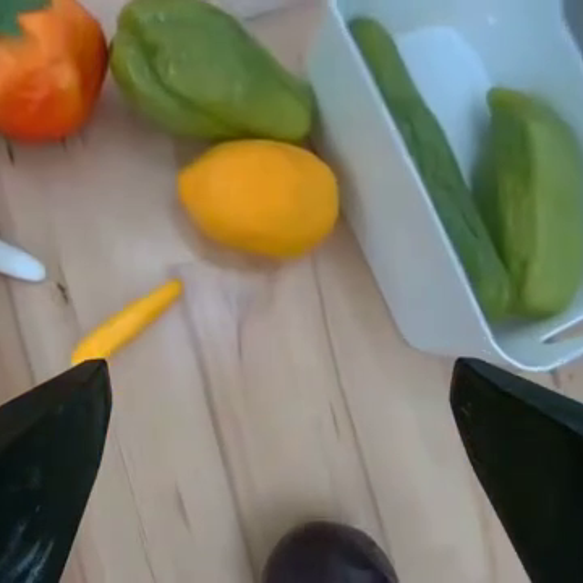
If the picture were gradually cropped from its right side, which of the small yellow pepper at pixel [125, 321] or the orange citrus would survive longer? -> the small yellow pepper
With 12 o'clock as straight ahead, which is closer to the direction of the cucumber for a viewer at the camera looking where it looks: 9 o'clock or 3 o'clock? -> 3 o'clock
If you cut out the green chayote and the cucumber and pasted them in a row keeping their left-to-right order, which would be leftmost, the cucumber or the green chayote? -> the green chayote
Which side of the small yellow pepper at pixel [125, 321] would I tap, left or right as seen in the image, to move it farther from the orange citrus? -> right
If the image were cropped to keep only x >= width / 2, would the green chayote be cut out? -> yes
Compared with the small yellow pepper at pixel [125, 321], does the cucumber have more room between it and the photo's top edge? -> no
